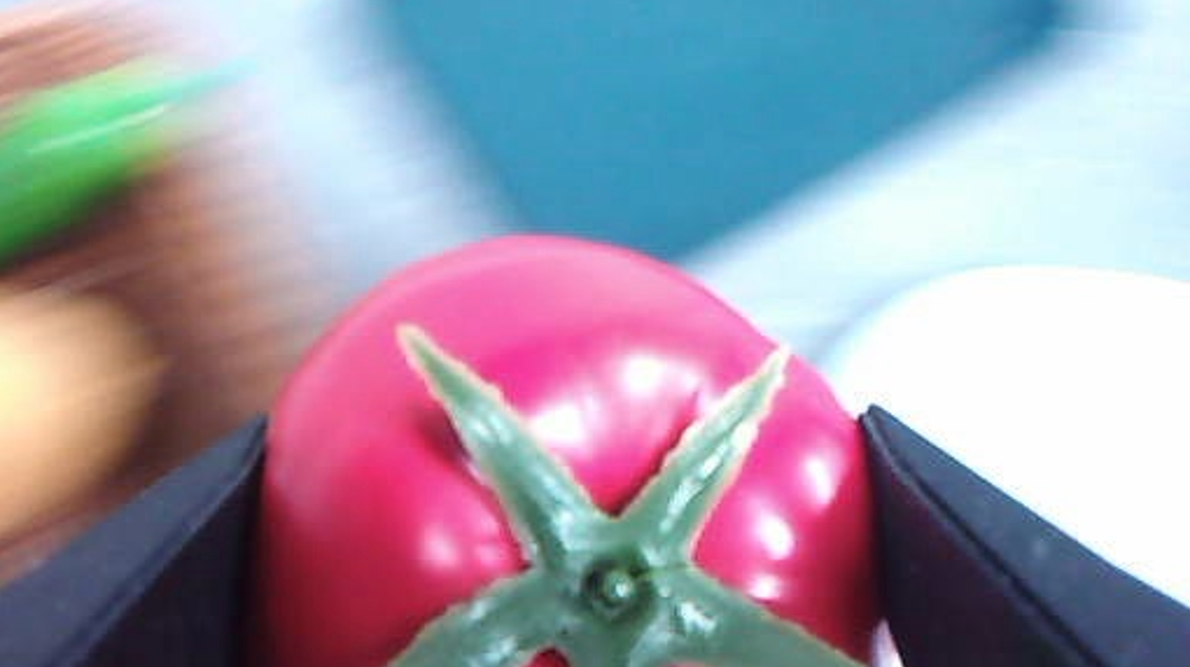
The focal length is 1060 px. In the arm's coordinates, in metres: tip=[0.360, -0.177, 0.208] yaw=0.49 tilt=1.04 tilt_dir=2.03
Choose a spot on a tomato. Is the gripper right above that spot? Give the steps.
Tomato: at (568, 502)
Spot straight below the gripper: (581, 442)
Gap right in the picture ~ -0.003 m
Gap up in the picture ~ -0.016 m
Picture right, in the arm's axes = (cos(yaw), sin(yaw)) = (cos(0.49), sin(0.49)) = (0.882, 0.471)
Picture up, in the arm's axes = (-sin(yaw), cos(yaw)) = (-0.471, 0.882)
Move = gap right * picture right + gap up * picture up = -0.003 * (0.882, 0.471) + (-0.016) * (-0.471, 0.882) = (0.005, -0.016) m
Goal = tip + move = (0.360, -0.177) + (0.005, -0.016) = (0.365, -0.193) m
Length of the move = sqrt(0.005**2 + (-0.016)**2) = 0.017 m
Lined up (within 0.02 m)? 0.017 < 0.02, so yes
